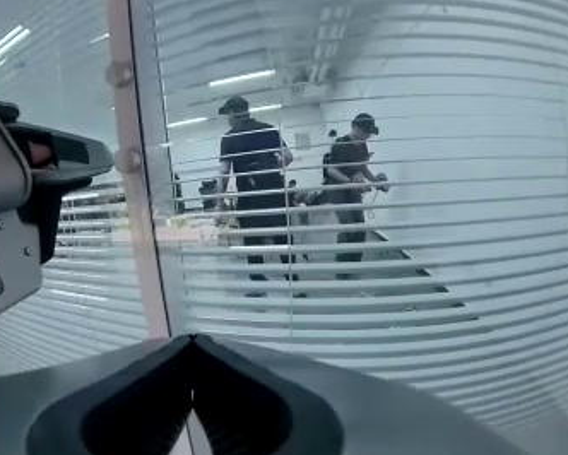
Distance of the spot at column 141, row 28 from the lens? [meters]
The depth of the spot at column 141, row 28 is 0.229 meters.
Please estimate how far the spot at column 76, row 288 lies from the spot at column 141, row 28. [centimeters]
Straight-line distance, the spot at column 76, row 288 to the spot at column 141, row 28: 40.5 centimeters.
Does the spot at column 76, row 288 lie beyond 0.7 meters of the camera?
no
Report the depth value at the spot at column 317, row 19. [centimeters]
The spot at column 317, row 19 has a depth from the camera of 24.1 centimeters.
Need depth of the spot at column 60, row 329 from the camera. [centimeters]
The spot at column 60, row 329 is at a depth of 34.5 centimeters.
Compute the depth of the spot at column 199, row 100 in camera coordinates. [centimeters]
The distance between the lens and the spot at column 199, row 100 is 26.1 centimeters.
